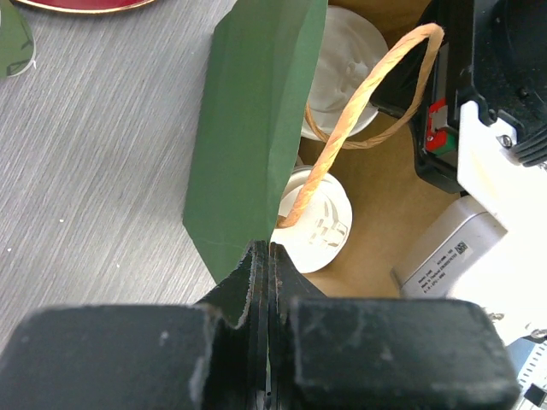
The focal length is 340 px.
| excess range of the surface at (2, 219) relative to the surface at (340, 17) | 95 mm |
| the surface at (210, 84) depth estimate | 321 mm |
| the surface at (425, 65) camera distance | 131 mm |
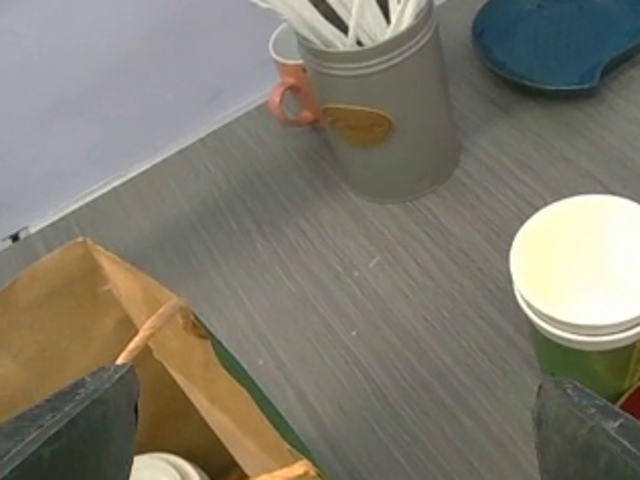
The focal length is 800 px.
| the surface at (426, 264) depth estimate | 611 mm |
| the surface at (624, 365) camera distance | 442 mm |
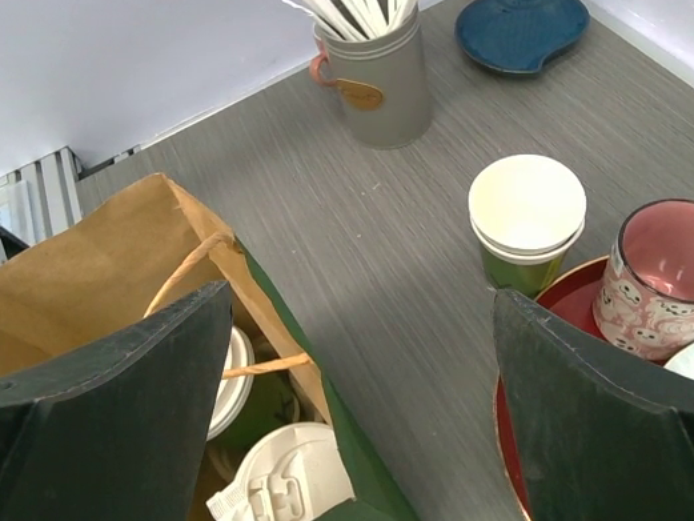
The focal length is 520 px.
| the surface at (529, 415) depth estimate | 116 mm |
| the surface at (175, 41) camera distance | 696 mm |
